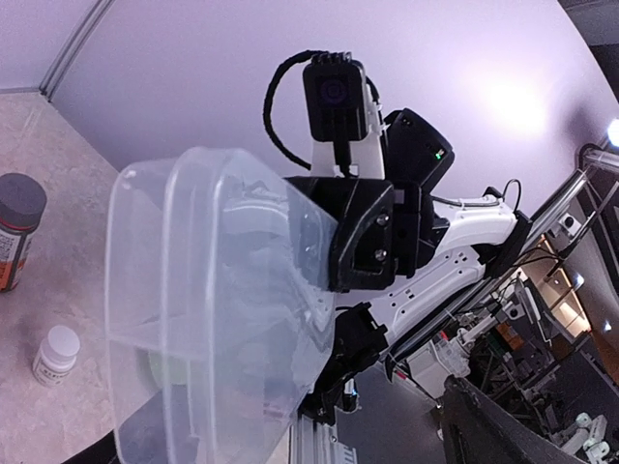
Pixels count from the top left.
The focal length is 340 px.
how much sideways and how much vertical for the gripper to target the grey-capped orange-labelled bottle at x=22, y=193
You'd go 237 millimeters left and 23 millimeters up.
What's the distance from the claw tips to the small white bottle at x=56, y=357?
Around 228 millimeters, I'd say.
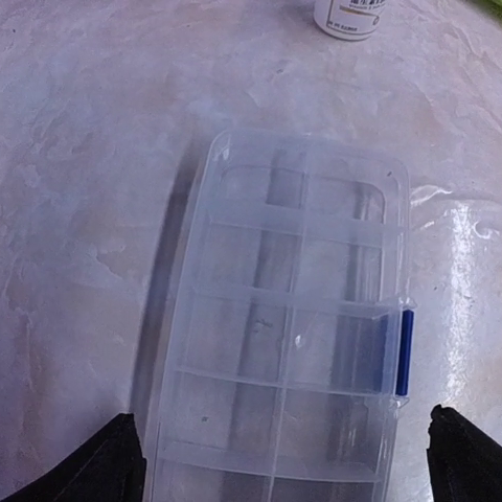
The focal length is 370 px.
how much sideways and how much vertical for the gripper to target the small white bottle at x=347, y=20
You'd go 31 millimeters right and 119 millimeters up.
